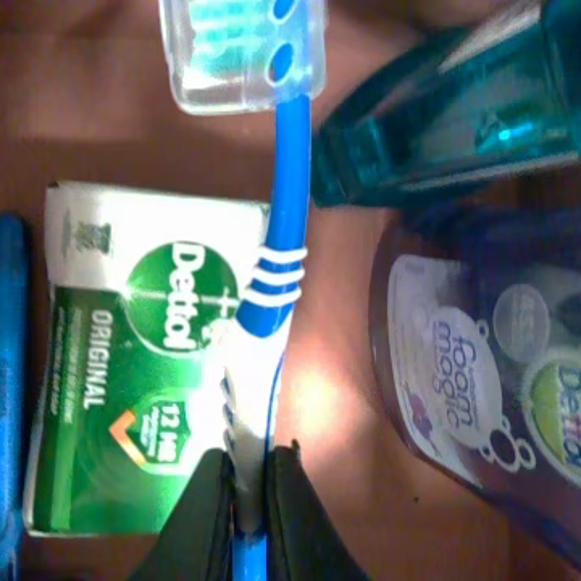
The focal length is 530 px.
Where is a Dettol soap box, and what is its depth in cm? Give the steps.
Location: (150, 250)
Endpoints: (133, 532), (157, 192)
Size in pixels = √((157 - 133)² + (532 - 192)²) = 341 px
True size ≈ 8.3 cm
Depth = focal length · true size / size in pixels = 530 · 8.3 / 341 = 12.9 cm
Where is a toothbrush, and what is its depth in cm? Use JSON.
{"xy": [4, 241], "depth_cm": 13.5}
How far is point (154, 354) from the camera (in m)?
0.126
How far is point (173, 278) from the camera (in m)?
0.126
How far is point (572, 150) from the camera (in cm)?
7.9
